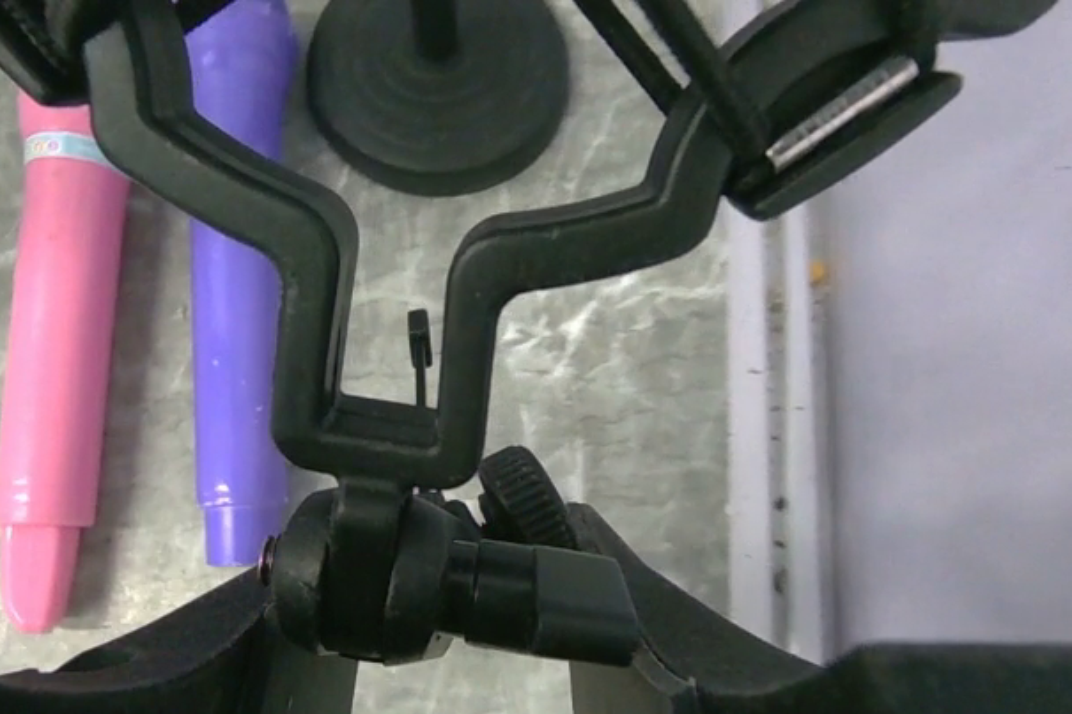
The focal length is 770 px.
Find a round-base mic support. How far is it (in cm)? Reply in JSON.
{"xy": [435, 71], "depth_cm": 30.7}
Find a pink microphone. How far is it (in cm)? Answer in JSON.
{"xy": [50, 452], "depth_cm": 26.1}
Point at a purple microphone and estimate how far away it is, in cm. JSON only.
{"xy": [243, 43], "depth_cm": 28.3}
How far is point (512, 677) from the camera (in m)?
0.275
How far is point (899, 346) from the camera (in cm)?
28.4
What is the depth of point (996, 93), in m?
0.235
